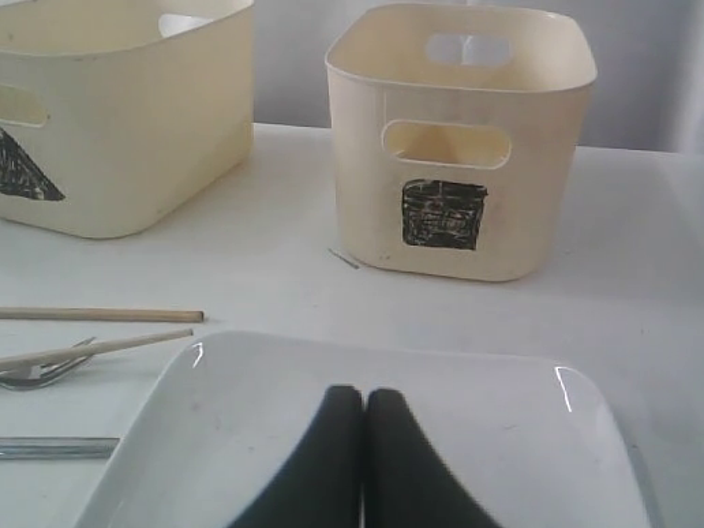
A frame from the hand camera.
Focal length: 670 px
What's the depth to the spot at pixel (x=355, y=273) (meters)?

0.497 meters

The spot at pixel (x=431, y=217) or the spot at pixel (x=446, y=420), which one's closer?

The spot at pixel (x=446, y=420)

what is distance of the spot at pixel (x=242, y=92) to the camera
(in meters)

0.632 meters

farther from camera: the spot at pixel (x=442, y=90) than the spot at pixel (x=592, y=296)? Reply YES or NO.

NO

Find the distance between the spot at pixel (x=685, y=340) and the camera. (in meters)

0.431 meters

